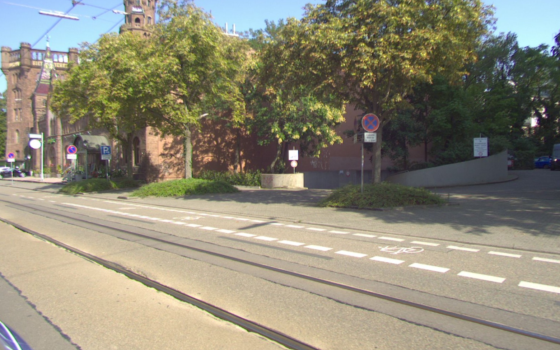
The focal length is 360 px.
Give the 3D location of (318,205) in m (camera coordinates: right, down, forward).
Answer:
(1.38, 1.07, 12.77)

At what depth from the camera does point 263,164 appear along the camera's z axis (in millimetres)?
34138

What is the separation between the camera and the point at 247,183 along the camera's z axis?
82.2 feet

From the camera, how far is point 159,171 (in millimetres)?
31159

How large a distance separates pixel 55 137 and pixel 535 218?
5253 cm

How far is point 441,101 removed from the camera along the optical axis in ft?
82.4

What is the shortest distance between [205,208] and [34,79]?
6987cm

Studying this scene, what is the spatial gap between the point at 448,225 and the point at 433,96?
18009mm

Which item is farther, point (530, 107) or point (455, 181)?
point (530, 107)

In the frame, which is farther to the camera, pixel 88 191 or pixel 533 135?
pixel 533 135

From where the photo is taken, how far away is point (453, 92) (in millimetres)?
23946

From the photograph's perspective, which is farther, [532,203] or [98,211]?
[98,211]

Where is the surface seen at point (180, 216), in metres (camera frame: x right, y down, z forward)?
(-3.27, 1.32, 11.97)

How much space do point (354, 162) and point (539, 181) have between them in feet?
57.1

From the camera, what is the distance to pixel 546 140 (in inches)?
1994

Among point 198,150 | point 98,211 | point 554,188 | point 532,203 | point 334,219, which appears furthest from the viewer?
point 198,150

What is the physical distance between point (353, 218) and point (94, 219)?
25.0 ft

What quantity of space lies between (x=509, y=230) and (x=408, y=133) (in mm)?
17116

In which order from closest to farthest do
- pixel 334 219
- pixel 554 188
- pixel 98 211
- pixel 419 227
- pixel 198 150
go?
pixel 419 227 → pixel 334 219 → pixel 98 211 → pixel 554 188 → pixel 198 150

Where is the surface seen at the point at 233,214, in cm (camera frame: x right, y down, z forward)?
(-155, 131, 1226)

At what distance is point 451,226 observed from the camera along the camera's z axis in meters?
8.58

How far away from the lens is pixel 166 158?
103ft

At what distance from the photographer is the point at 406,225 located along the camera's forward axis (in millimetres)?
8892
